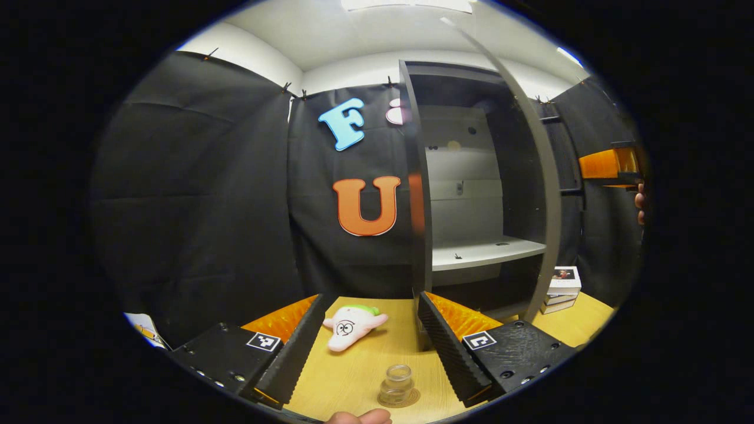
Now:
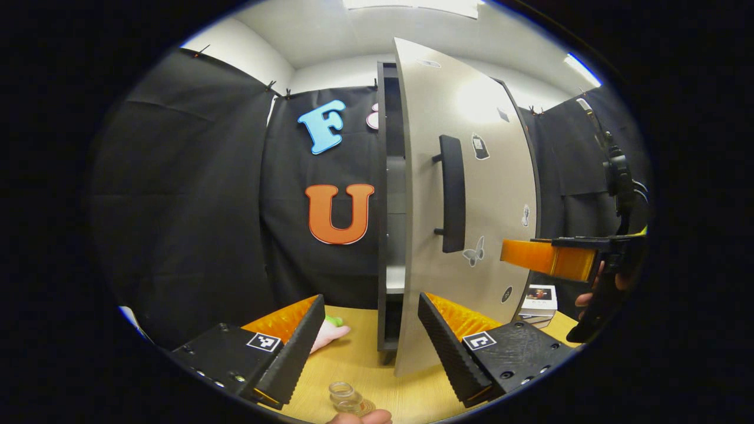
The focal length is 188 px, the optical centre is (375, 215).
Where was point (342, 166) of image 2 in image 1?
[367, 161]
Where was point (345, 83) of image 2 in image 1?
[358, 82]
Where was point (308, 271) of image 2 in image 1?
[339, 264]
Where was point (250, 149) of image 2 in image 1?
[274, 148]
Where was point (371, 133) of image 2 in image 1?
[392, 128]
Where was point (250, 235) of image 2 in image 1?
[280, 231]
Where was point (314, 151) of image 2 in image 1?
[338, 147]
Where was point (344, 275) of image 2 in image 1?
[376, 266]
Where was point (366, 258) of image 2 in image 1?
[397, 247]
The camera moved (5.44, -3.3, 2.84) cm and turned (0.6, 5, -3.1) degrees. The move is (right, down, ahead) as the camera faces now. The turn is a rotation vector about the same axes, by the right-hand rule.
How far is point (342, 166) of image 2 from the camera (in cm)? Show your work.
In image 1: (367, 161)
Lens distortion: too large to triangulate
Depth by eye ~ 81.8 cm
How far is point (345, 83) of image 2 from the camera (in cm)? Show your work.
In image 1: (358, 82)
Lens distortion: too large to triangulate
Depth by eye ~ 85.0 cm
